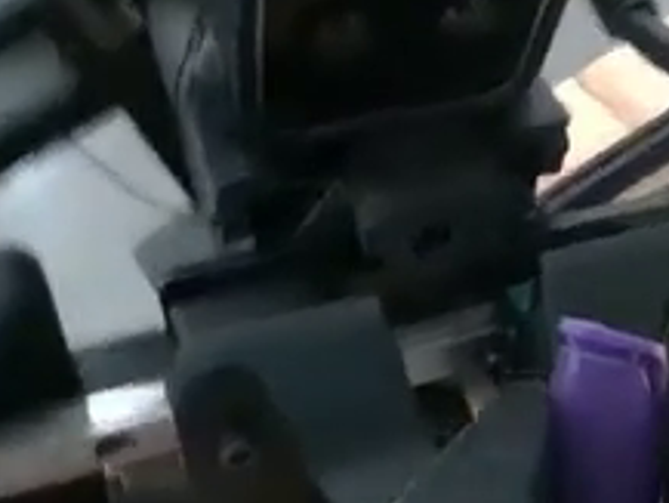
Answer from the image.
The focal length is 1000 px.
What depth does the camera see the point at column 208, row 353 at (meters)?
0.140 m

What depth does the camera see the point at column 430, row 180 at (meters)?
0.159 m

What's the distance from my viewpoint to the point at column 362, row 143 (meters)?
0.159 m

